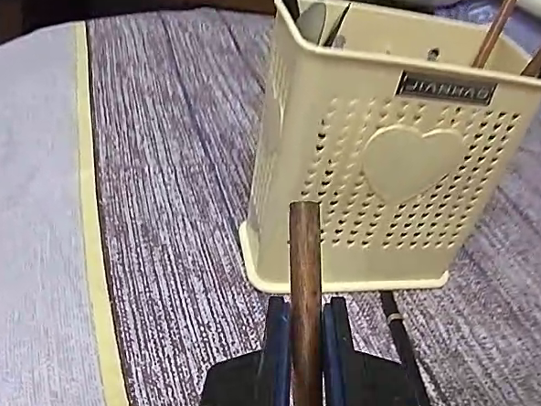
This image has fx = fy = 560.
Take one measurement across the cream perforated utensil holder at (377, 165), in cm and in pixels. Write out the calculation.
True size ≈ 16.7 cm
Opposite edges: (374, 289), (418, 13)
Size in pixels = sqrt((418 - 374)^2 + (289 - 13)^2) = 279 px
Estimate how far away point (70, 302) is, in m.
0.280
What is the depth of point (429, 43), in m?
0.319
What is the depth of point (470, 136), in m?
0.281
